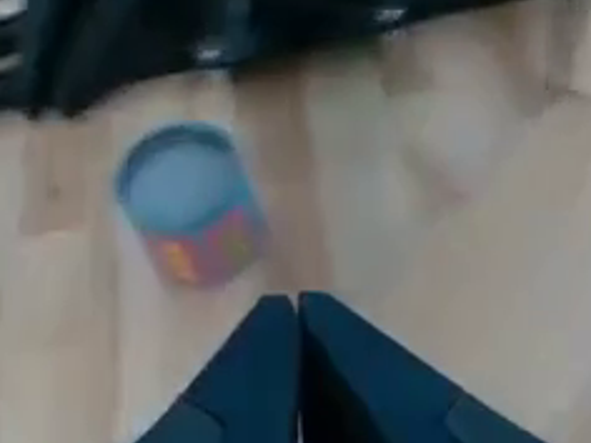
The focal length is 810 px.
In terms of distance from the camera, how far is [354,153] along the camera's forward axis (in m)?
0.434

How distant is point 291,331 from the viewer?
93 mm

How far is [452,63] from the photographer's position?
0.456 m

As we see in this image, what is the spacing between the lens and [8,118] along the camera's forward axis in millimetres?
498

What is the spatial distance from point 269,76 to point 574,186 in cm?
19.7

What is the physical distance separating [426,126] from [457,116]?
0.054ft

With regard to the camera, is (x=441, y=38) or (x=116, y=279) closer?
(x=116, y=279)

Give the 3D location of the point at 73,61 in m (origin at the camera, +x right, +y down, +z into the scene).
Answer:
(-0.066, -0.047, 0.233)

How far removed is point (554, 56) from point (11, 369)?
1.076 feet

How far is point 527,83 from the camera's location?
439 millimetres

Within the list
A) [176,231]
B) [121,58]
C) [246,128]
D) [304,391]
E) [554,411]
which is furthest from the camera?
[246,128]

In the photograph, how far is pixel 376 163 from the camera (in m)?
0.428

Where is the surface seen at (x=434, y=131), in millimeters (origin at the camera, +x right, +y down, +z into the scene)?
(71, -48, 433)

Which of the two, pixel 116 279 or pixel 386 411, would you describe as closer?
pixel 386 411

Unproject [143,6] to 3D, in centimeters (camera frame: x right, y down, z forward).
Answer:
(-4.7, -6.7, 24.5)

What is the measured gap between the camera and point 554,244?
13.25 inches

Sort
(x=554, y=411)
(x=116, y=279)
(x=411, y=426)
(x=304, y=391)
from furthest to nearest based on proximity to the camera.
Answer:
(x=116, y=279) → (x=554, y=411) → (x=304, y=391) → (x=411, y=426)

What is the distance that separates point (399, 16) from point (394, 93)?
2.12 inches

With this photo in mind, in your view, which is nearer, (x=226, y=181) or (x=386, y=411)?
(x=386, y=411)

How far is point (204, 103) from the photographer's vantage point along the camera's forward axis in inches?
18.68

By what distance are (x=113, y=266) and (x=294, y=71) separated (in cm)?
15.7

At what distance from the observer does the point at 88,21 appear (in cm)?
23.8

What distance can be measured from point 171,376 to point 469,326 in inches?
5.58
